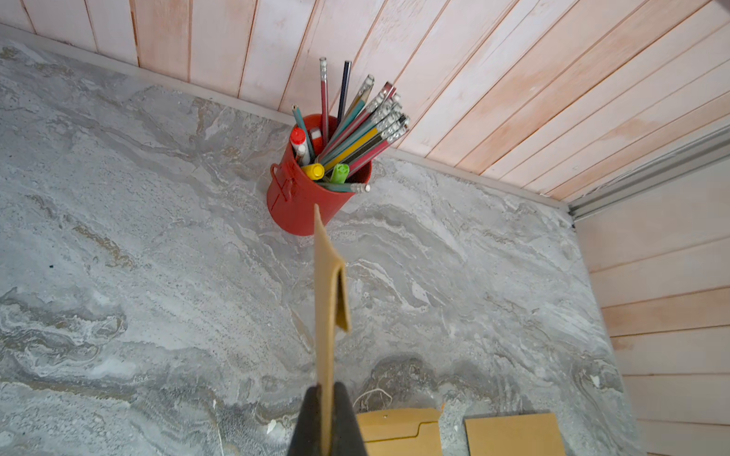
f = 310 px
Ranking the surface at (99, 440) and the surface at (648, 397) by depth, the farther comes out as the surface at (648, 397).
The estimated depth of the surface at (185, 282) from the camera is 317 millimeters.
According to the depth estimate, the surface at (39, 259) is 260 millimeters from the camera.
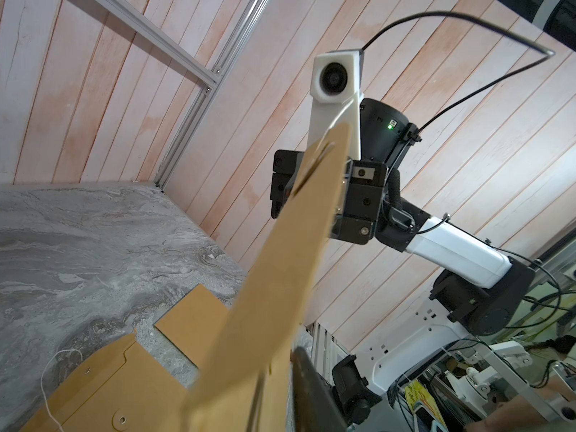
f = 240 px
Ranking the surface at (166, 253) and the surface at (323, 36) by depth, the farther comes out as the surface at (323, 36).
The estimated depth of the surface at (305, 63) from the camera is 738 millimeters.
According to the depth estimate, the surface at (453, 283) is 438 millimeters from the camera.
